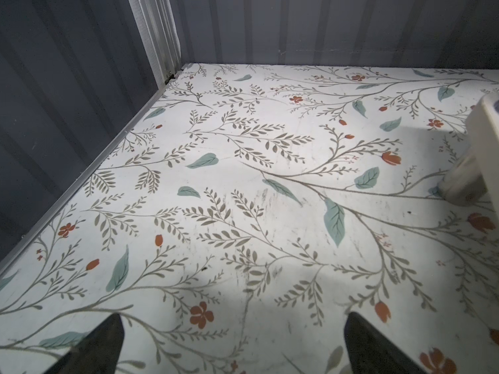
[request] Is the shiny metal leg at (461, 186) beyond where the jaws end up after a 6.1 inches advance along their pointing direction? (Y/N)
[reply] N
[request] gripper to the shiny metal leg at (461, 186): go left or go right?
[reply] right
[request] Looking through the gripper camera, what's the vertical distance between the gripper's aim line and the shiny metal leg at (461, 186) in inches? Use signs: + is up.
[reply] +0.9
